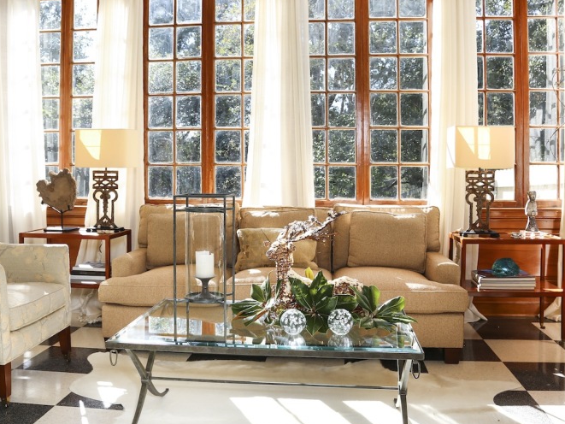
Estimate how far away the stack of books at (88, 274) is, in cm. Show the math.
Endpoints: (70, 272), (105, 273)
Real size ≈ 26.0 cm
Size in the image = sqrt((105 - 70)^2 + (273 - 272)^2) = 35 px
Focal length ≈ 600 px
Depth = focal length * real size / size in the image = 600 * 26.0 / 35 = 445.7 cm
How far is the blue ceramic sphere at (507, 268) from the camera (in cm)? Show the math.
Endpoints: (491, 267), (519, 267)
Real size ≈ 19.4 cm
Size in the image = 519 - 491 = 28 px
Depth = focal length * real size / size in the image = 600 * 19.4 / 28 = 415.7 cm
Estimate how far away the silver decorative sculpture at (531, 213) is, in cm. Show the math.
Endpoints: (531, 190), (531, 232)
Real size ≈ 29.8 cm
Size in the image = 232 - 190 = 42 px
Depth = focal length * real size / size in the image = 600 * 29.8 / 42 = 425.7 cm
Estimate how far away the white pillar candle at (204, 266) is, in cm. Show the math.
Endpoints: (204, 250), (204, 278)
Real size ≈ 12.2 cm
Size in the image = 278 - 250 = 28 px
Depth = focal length * real size / size in the image = 600 * 12.2 / 28 = 261.4 cm
